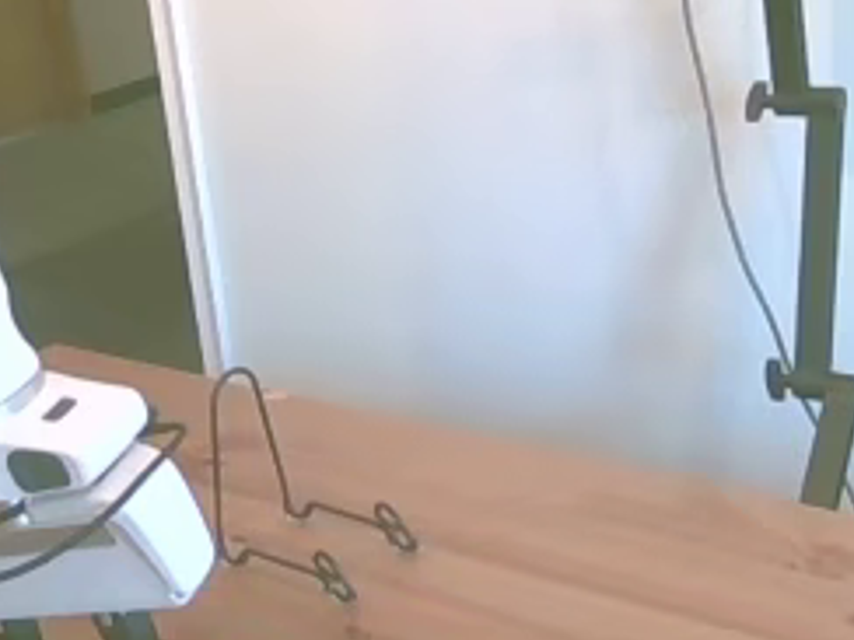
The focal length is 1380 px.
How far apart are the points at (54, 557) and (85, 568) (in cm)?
1.8
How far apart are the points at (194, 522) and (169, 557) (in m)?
0.027
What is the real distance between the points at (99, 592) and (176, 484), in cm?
7.0
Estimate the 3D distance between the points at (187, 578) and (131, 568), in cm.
3.0
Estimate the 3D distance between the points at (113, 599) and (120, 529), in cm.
4.6
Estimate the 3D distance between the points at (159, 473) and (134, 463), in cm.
1.3
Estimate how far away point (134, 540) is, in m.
0.677
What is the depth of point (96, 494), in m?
0.666
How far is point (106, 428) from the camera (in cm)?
67.3
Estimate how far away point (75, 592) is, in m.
0.709
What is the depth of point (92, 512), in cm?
68.2
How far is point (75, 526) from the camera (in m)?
0.695
